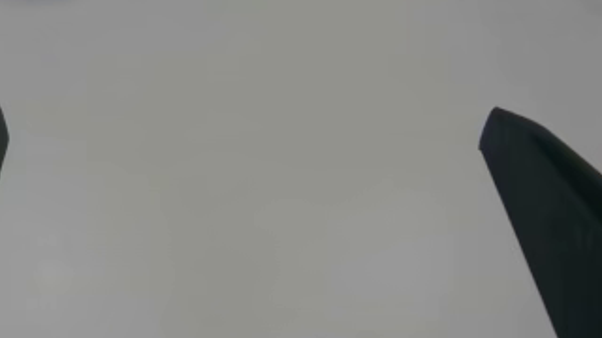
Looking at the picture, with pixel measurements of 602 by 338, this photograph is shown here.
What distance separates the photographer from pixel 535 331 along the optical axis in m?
0.269

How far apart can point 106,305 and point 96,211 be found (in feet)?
0.174

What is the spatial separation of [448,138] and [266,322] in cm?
15.5

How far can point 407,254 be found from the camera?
288 mm

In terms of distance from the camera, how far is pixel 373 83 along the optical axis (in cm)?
37.8

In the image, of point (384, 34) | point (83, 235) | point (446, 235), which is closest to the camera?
point (83, 235)

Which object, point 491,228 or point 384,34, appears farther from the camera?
point 384,34

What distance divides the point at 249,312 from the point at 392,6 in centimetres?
27.2

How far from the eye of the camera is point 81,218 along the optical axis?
27.9cm

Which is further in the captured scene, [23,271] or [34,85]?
[34,85]

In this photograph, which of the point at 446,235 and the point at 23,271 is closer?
the point at 23,271

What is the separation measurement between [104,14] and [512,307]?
306mm

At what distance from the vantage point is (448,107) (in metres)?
0.368

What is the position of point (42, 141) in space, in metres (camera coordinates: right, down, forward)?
(-0.139, -0.015, 0.310)

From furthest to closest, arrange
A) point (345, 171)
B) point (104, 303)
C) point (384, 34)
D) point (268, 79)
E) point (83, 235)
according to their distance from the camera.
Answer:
point (384, 34) > point (268, 79) > point (345, 171) > point (83, 235) > point (104, 303)

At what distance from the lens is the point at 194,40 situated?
391mm

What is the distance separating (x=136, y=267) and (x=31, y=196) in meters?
0.070

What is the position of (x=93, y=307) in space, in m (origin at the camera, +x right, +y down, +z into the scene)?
(-0.087, 0.058, 0.247)

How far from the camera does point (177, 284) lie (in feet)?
0.856

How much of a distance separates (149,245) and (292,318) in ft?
0.238

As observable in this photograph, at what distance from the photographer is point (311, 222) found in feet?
0.968

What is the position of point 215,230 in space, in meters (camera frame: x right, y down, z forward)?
(-0.041, 0.029, 0.284)

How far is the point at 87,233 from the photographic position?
27.3 cm
